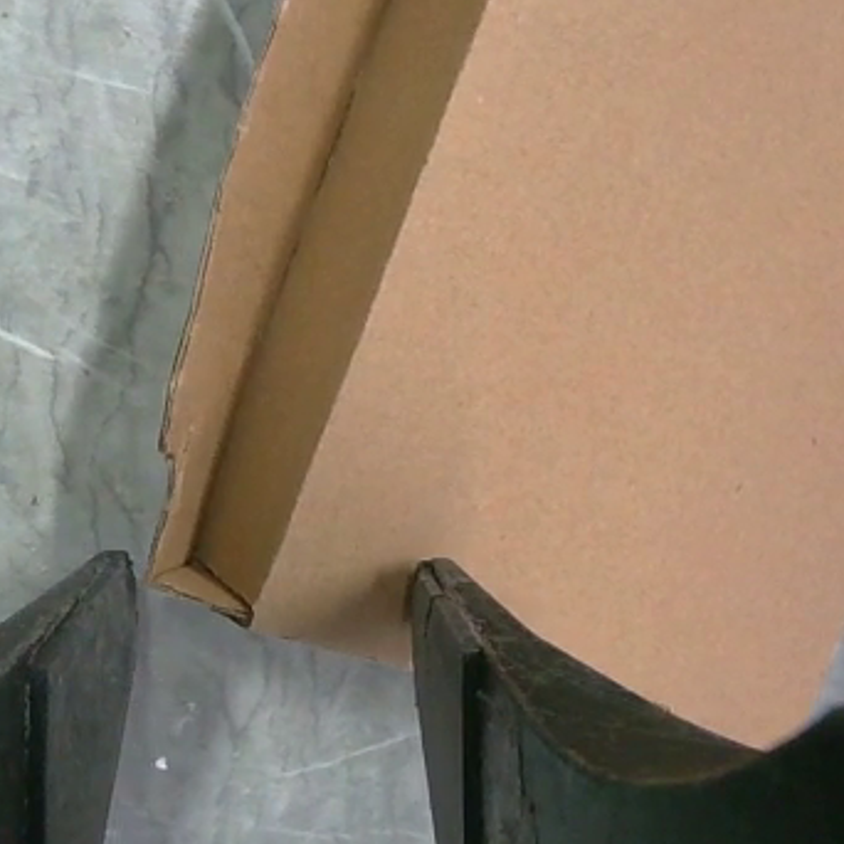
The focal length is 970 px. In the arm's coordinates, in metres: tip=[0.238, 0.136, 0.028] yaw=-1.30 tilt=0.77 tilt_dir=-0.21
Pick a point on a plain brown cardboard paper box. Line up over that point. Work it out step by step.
Plain brown cardboard paper box: pixel (628, 173)
Spot straight below the gripper: (289, 566)
Offset right in the image ≈ 0.054 m
Offset up in the image ≈ 0.059 m
Image right, in the arm's axes = (cos(yaw), sin(yaw)) = (cos(-1.30), sin(-1.30)) = (0.267, -0.964)
Image up, in the arm's axes = (-sin(yaw), cos(yaw)) = (0.964, 0.267)
Move = offset right × image right + offset up × image up = 0.054 × (0.267, -0.964) + 0.059 × (0.964, 0.267) = (0.071, -0.036) m
Target = tip + move = (0.238, 0.136) + (0.071, -0.036) = (0.309, 0.100) m
Distance to move = √(0.071² + (-0.036)²) = 0.080 m
Lined up already (within 0.02 m)? 0.080 ≥ 0.02, so no
